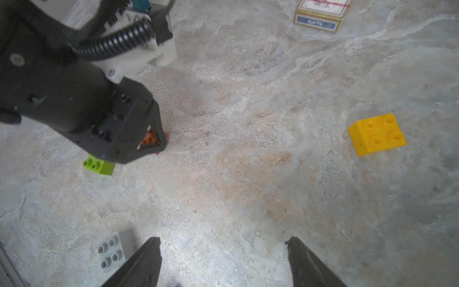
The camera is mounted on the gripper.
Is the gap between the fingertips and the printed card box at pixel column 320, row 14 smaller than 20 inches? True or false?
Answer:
true
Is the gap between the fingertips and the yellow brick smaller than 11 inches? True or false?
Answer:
true
